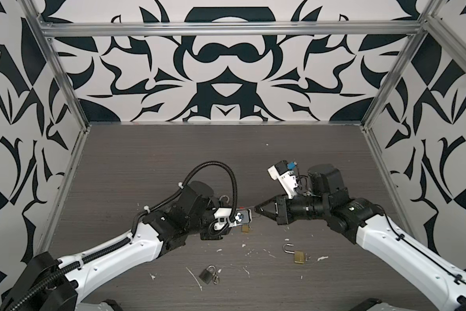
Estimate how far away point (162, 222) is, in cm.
60.3
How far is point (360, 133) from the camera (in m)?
1.25
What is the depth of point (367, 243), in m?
0.56
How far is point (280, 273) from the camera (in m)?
0.86
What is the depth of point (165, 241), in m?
0.58
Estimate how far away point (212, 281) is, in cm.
84.6
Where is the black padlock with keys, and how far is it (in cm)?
(209, 275), 85.0 cm
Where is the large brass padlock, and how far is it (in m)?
(299, 256), 0.882 m
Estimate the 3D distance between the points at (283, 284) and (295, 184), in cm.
32.5
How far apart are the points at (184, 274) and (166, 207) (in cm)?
31.1
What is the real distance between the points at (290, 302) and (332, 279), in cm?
14.5
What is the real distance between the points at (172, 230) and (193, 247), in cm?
34.4
